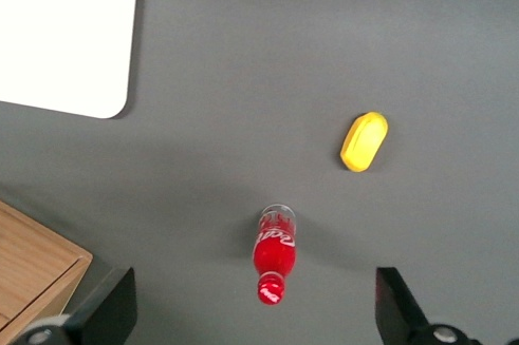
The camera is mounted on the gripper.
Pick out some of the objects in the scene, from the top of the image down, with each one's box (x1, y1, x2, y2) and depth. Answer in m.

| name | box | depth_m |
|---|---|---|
| yellow plastic object | [340, 112, 388, 172] | 0.523 |
| red soda bottle | [253, 205, 296, 305] | 0.468 |

